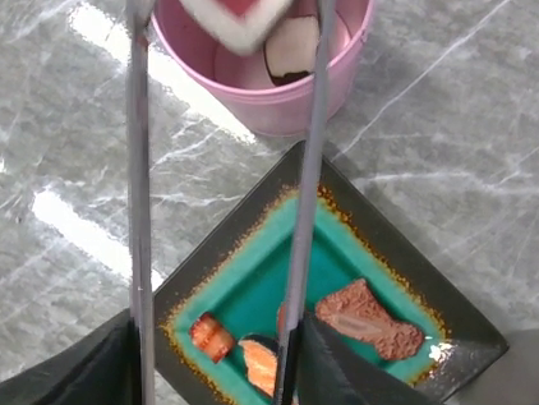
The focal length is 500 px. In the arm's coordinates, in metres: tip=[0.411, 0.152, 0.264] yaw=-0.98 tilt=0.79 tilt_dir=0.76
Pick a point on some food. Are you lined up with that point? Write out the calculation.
Food: at (350, 311)
Where the gripper would land if it went straight down: (283, 252)
Offset right in the picture ≈ 0.050 m
Offset up in the picture ≈ -0.042 m
Picture right, in the arm's axes = (cos(yaw), sin(yaw)) = (cos(-0.98), sin(-0.98)) = (0.557, -0.830)
Picture up, in the arm's axes = (-sin(yaw), cos(yaw)) = (0.830, 0.557)
Move = offset right × picture right + offset up × picture up = 0.050 × (0.557, -0.830) + (-0.042) × (0.830, 0.557) = (-0.007, -0.065) m
Goal = tip + move = (0.411, 0.152) + (-0.007, -0.065) = (0.404, 0.087) m
Distance to move = √((-0.007)² + (-0.065)²) = 0.065 m
Lined up (within 0.02 m)? 0.065 ≥ 0.02, so no
